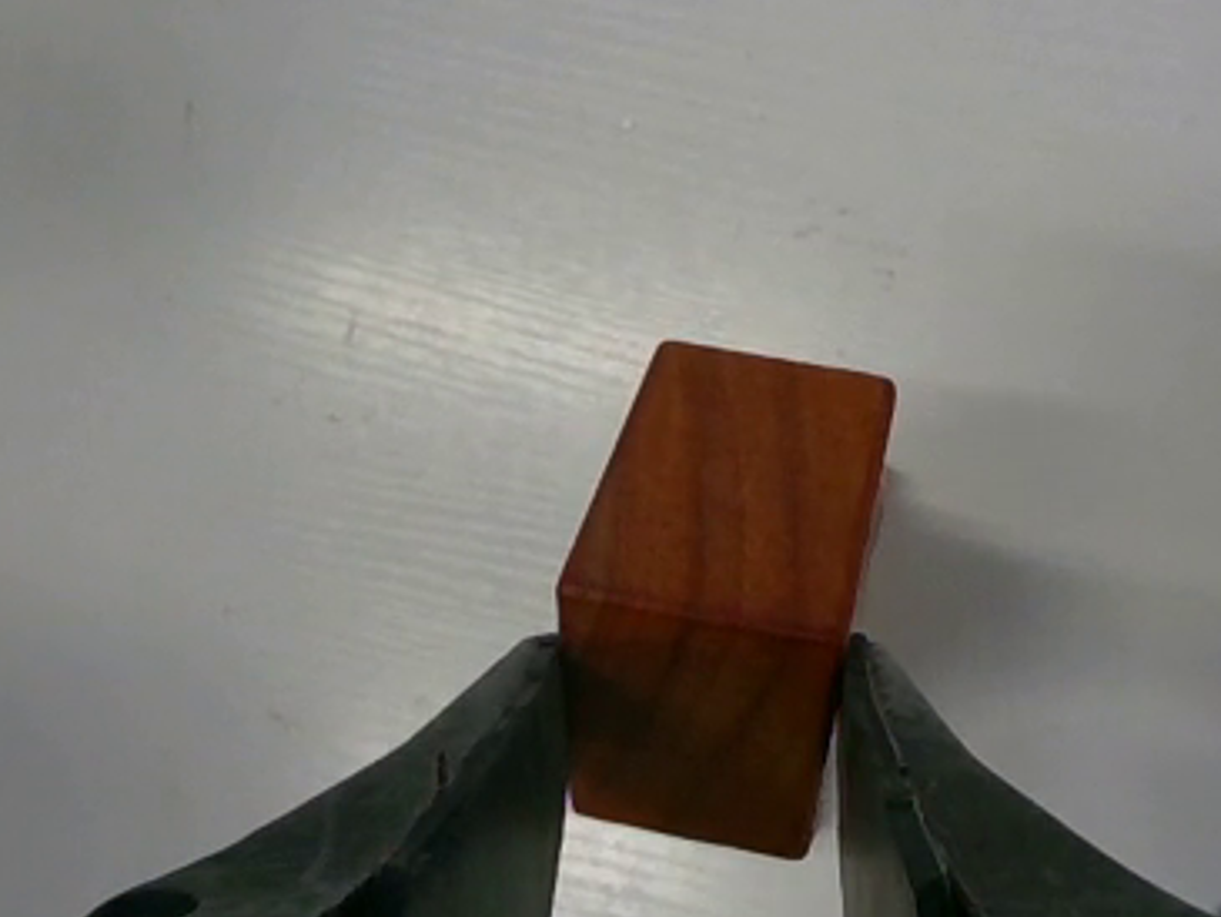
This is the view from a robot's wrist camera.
Prompt: Whats the length of the reddish-brown wedge block near (724,594)
A. 10.6cm B. 5.7cm
Response: B. 5.7cm

Prompt: Do you know how wide the reddish-brown wedge block near (724,594) is?
Response: 3.0cm.

